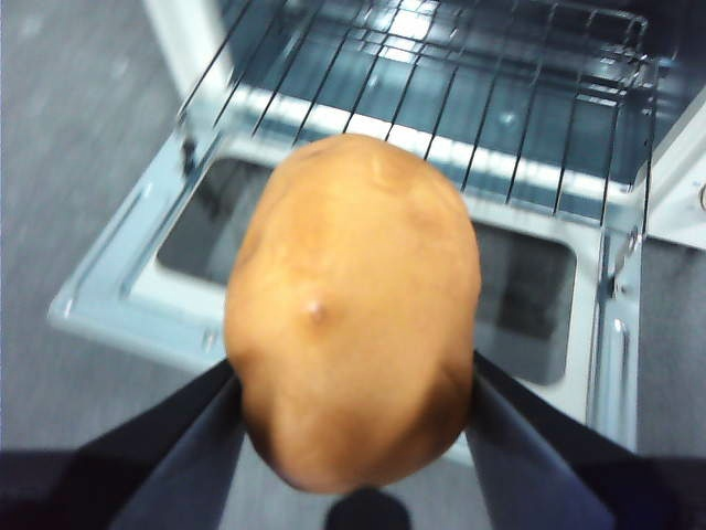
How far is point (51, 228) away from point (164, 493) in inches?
12.21

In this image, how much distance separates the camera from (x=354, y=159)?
105 mm

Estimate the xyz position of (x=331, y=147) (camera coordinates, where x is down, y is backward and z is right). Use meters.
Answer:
(-0.026, -0.112, -0.007)

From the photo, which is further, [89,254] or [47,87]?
[47,87]

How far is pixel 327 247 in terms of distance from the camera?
93 millimetres

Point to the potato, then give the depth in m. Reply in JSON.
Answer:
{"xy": [353, 309], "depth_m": 0.091}

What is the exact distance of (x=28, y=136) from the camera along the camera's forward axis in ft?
1.190

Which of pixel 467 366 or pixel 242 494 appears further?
pixel 242 494

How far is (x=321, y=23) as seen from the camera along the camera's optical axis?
35.8 cm

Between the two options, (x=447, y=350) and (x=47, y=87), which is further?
(x=47, y=87)

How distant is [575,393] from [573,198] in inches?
4.66

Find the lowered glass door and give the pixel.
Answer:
[530, 298]

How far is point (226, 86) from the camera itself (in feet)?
1.025

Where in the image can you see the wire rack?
[463, 99]

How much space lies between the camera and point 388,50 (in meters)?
0.356

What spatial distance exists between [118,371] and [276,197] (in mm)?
229

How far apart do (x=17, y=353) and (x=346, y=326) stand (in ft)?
0.931

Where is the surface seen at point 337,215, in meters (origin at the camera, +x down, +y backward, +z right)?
(-0.009, -0.096, -0.005)

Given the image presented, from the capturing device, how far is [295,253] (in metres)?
0.095

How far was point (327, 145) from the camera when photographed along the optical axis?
113 mm
